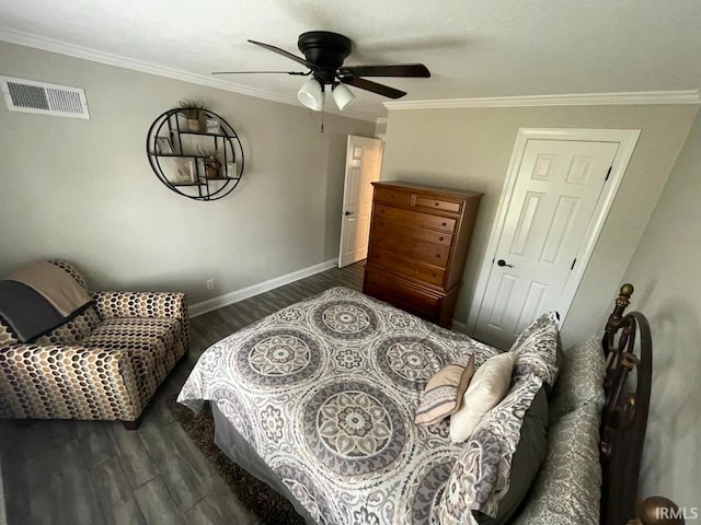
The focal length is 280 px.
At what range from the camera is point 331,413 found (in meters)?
1.36

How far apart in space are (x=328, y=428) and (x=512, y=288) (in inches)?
90.4

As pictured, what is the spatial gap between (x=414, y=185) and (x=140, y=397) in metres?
2.83

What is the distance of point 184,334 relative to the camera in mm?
2367

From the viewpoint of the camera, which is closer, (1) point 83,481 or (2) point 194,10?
(2) point 194,10

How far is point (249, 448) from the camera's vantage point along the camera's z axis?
155 cm

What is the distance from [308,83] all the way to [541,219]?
2.24 meters

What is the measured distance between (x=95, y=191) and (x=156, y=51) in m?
1.17

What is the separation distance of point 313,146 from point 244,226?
1404mm

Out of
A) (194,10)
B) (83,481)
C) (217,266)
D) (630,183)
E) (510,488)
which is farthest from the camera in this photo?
(217,266)

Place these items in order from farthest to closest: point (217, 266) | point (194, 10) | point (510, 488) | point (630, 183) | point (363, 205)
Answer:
point (363, 205)
point (217, 266)
point (630, 183)
point (194, 10)
point (510, 488)

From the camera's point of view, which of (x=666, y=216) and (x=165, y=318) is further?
(x=165, y=318)

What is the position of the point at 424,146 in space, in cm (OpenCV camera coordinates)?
(78, -124, 294)

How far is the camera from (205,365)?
1.69 meters

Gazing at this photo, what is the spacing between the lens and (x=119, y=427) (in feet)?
5.98

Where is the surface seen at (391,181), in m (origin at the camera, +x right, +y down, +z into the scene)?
(0.48, -0.95, 3.24)

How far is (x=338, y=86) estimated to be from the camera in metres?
1.50

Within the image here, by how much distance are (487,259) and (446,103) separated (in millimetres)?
1582

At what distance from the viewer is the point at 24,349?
1.58 metres

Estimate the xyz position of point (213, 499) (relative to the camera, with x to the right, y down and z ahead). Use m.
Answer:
(-0.75, 1.29, 1.51)

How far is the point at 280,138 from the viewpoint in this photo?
3.27 m

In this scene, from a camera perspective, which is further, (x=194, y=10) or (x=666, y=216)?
(x=666, y=216)

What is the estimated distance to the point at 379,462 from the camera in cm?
117
